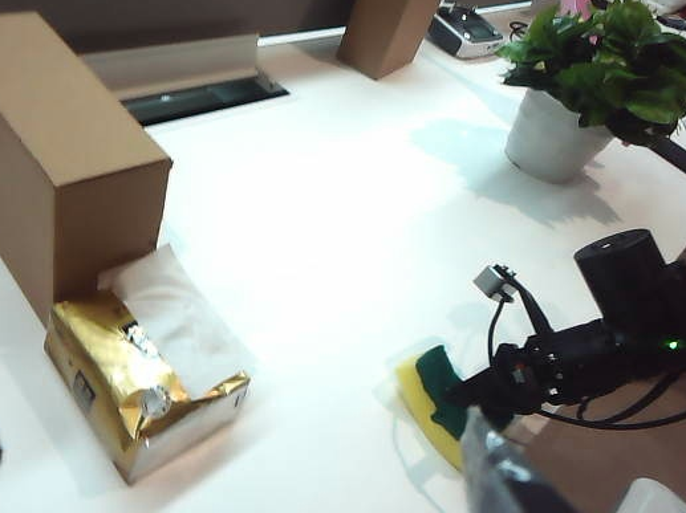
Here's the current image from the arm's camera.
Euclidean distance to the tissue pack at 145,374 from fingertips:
36 centimeters
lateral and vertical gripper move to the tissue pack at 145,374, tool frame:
left 10 centimeters and down 24 centimeters
